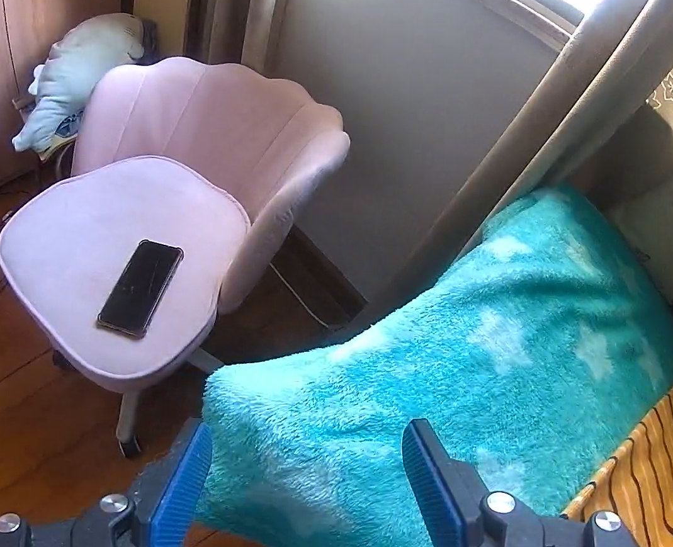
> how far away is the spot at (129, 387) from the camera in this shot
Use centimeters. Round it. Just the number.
46
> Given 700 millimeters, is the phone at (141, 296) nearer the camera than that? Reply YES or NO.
YES
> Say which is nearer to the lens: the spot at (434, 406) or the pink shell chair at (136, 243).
spot at (434, 406)
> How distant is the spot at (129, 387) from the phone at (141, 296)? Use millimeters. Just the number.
133
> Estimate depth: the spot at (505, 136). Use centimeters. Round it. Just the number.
48
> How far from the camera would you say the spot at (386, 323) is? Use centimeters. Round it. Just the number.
24
